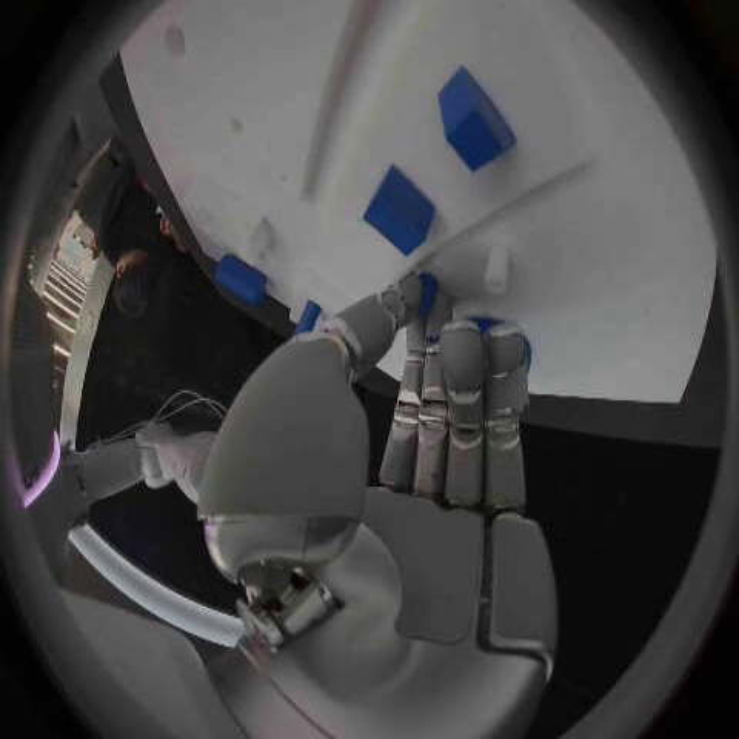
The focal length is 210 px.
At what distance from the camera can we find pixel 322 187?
3.58 inches

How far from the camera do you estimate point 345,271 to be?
0.151 m

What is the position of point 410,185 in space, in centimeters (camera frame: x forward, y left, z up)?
(6.3, -1.4, 5.3)

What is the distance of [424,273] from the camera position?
4.48 inches

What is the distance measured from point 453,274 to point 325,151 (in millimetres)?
81

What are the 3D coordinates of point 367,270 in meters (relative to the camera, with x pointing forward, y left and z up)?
(0.137, 0.003, 0.055)

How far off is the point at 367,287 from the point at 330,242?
0.134 feet

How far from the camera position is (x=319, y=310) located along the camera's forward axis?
8.02 inches

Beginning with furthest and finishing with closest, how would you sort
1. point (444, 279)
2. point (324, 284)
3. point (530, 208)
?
point (324, 284)
point (444, 279)
point (530, 208)

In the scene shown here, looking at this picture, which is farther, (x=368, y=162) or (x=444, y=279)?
(x=444, y=279)

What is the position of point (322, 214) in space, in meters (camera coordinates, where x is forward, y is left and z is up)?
(0.108, 0.029, 0.073)

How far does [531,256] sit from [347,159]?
0.086m

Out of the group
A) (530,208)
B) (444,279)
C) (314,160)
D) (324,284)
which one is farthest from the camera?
(324,284)

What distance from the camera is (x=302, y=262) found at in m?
0.168

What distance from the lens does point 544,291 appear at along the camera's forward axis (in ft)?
0.258

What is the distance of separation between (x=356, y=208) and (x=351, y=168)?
2.0cm

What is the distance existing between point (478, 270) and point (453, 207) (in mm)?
37

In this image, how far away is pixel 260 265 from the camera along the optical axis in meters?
0.208

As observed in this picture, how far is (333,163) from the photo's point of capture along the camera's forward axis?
77 mm

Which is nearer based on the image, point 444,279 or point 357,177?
point 357,177

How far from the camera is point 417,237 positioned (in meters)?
0.065

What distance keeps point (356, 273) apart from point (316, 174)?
68mm

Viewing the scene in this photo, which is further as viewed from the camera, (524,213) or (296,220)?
(296,220)
